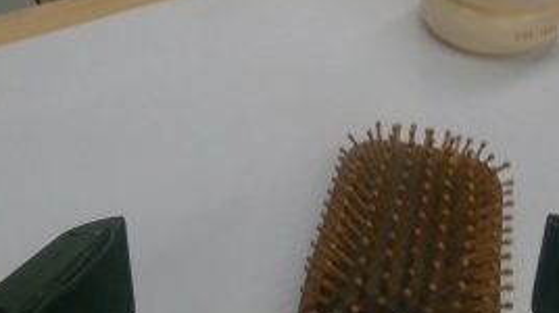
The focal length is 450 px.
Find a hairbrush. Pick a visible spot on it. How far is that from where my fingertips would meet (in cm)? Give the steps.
Where the fingertips would meet: at (326, 234), depth ≈ 11.2 cm
Hairbrush: at (409, 272), depth ≈ 18.4 cm
Forward = object depth − fingertip depth = 18.4 − 11.2 = 7.2 cm
Right of the fingertips ≈ 4.1 cm
Down from the fingertips ≈ 2.0 cm
Straight-line distance = √(forward² + right² + down²) = √(7.2² + 4.1² + 2.0²) = 8.5 cm
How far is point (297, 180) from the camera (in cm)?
25.4
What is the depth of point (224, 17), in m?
0.36
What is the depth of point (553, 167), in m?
0.25
